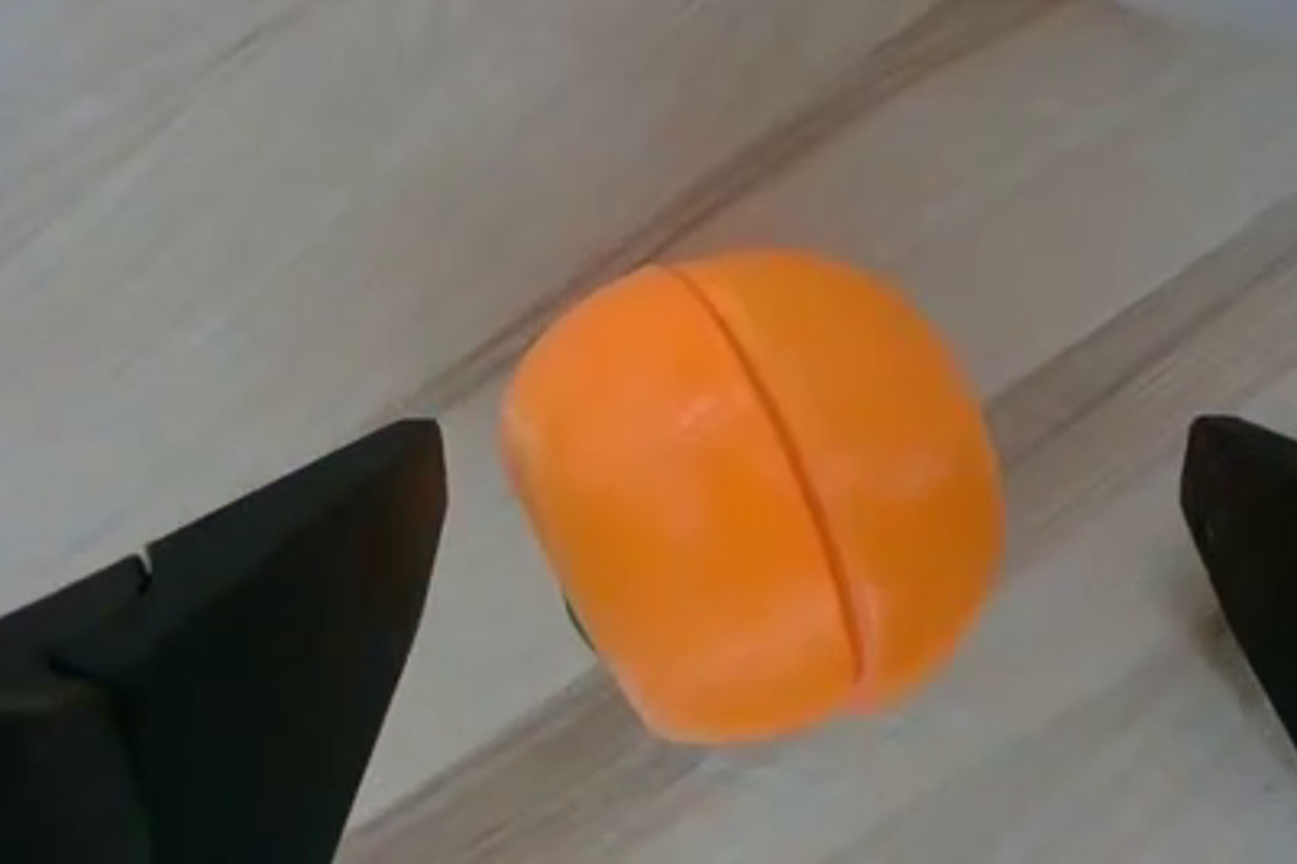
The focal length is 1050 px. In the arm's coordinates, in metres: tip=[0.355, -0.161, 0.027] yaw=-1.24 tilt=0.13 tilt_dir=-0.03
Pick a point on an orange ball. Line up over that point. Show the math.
Orange ball: at (755, 493)
Going straight down, the gripper lands at: (826, 475)
Offset right in the image: about -0.008 m
Offset up in the image: about 0.004 m
Image right, in the arm's axes = (cos(yaw), sin(yaw)) = (cos(-1.24), sin(-1.24)) = (0.325, -0.946)
Image up, in the arm's axes = (-sin(yaw), cos(yaw)) = (0.946, 0.325)
Move = offset right * image right + offset up * image up = -0.008 * (0.325, -0.946) + 0.004 * (0.946, 0.325) = (0.001, 0.009) m
New position = tip + move = (0.355, -0.161) + (0.001, 0.009) = (0.356, -0.152) m
Distance to move = sqrt(0.001^2 + 0.009^2) = 0.009 m
Lined up to begin with (within 0.02 m)? 0.009 < 0.02, so yes
